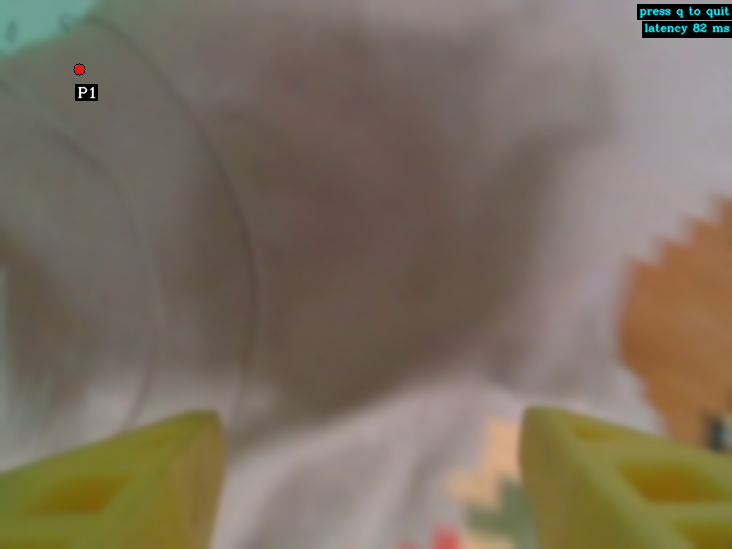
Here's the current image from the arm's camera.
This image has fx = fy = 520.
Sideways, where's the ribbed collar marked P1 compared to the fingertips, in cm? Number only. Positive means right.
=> -7.3
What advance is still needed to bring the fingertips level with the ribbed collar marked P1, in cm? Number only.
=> 6.4
